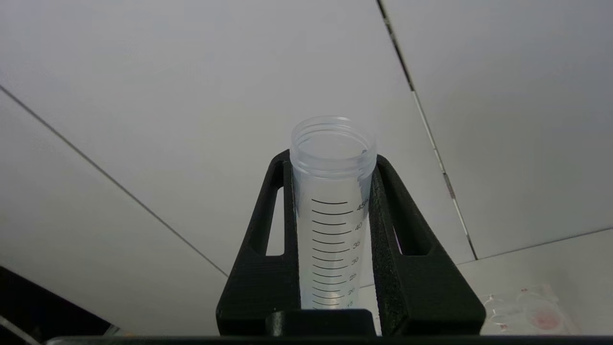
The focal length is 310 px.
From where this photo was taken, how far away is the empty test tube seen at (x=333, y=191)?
Roughly 0.112 m.
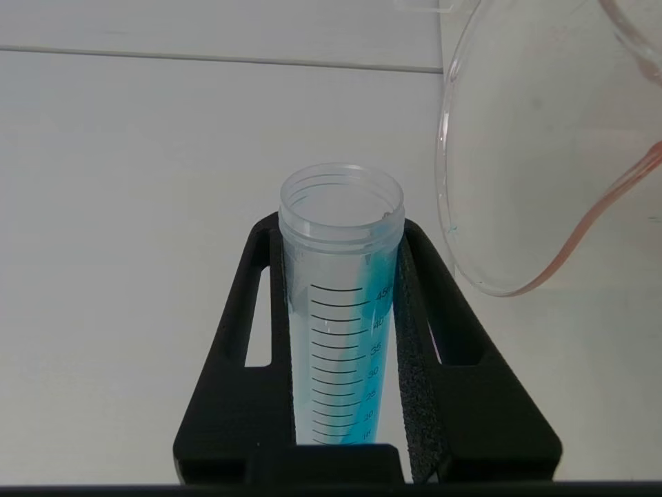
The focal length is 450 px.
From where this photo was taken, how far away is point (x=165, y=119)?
Roughly 0.369 m.
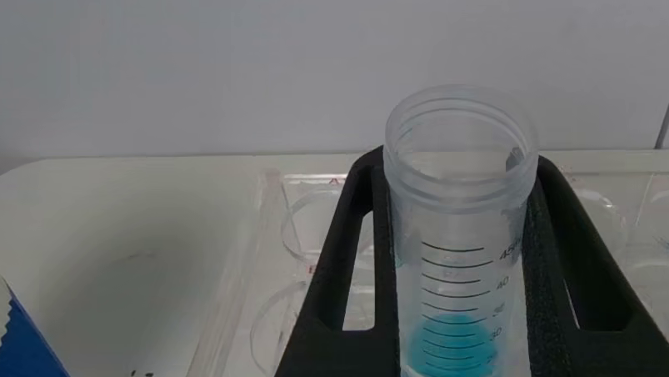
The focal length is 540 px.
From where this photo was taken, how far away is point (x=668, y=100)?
Roughly 0.249 m.
